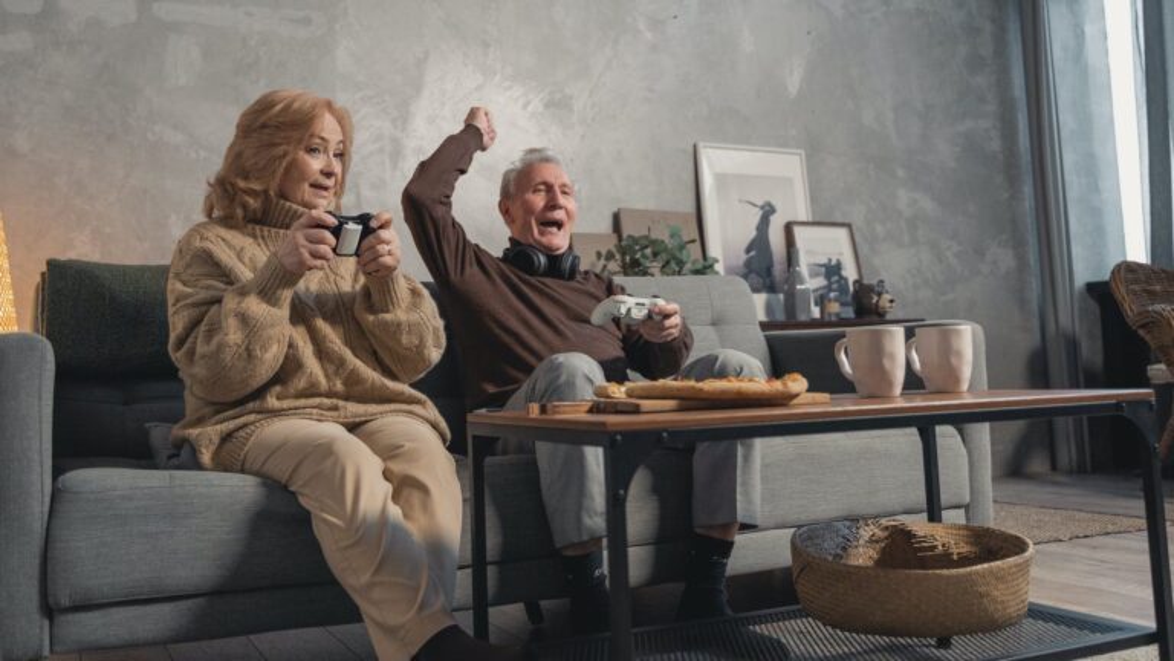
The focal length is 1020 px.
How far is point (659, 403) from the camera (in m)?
1.32
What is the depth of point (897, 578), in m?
1.38
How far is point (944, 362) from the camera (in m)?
1.52
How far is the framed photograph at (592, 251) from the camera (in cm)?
346.3
